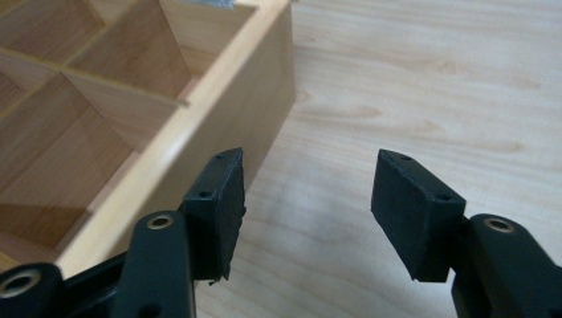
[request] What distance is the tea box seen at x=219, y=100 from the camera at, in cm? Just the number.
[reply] 11.2
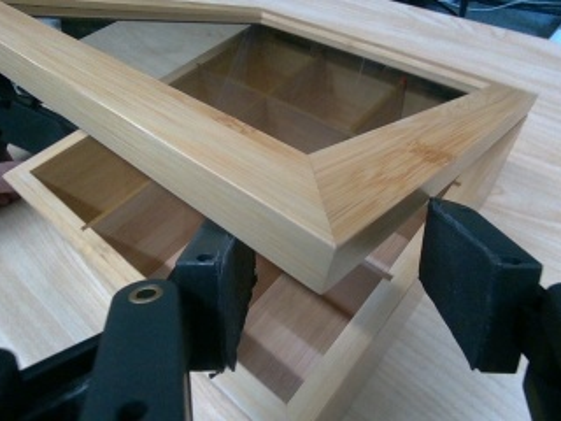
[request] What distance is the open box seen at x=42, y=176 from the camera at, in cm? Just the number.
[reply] 24.6
